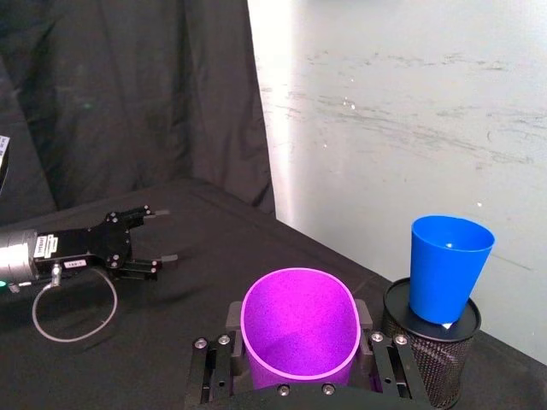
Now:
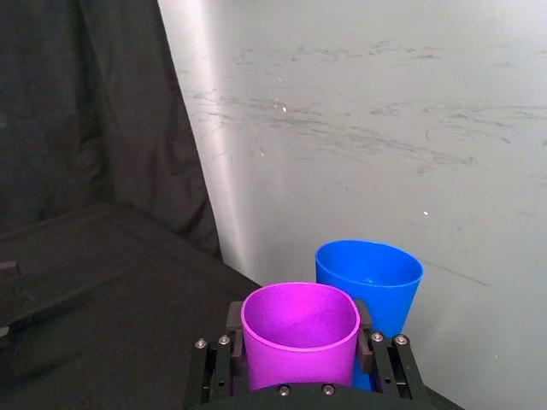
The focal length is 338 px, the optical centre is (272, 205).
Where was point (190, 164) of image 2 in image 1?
[258, 150]
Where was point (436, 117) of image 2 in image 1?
[498, 121]
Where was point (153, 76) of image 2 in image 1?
[236, 70]
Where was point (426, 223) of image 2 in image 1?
[479, 213]
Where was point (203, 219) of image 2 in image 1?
[266, 199]
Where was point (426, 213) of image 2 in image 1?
[479, 204]
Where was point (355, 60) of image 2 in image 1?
[427, 67]
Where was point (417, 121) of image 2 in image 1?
[480, 124]
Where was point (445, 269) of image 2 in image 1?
[493, 254]
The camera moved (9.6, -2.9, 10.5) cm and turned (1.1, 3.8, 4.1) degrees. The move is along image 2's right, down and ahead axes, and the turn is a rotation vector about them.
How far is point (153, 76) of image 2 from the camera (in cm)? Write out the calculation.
Same point in image 1: (236, 70)
Lens distortion: small
Without the rotation = (236, 70) rotated by (-1.1, -3.8, -4.1) degrees = (204, 80)
Parallax in x = 204 − 153 = 51 px
Pixels from centre = 204 − 272 = -68 px
Depth = (focal length × move right − pixels from centre × move ahead) ÷ parallax = (338 × 9.6 − (-68) × 10.5) ÷ 51 = (3244.8 − (-714)) ÷ 51 = 3958.8 ÷ 51 = 77.6 cm
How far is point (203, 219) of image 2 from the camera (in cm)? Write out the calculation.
Same point in image 1: (266, 199)
Lens distortion: small
Without the rotation = (266, 199) rotated by (-1.1, -3.8, -4.1) degrees = (243, 207)
Parallax in x = 243 − 203 = 40 px
Pixels from centre = 243 − 272 = -29 px
Depth = (focal length × move right − pixels from centre × move ahead) ÷ parallax = (338 × 9.6 − (-29) × 10.5) ÷ 40 = (3244.8 − (-304.5)) ÷ 40 = 3549.3 ÷ 40 = 88.7 cm
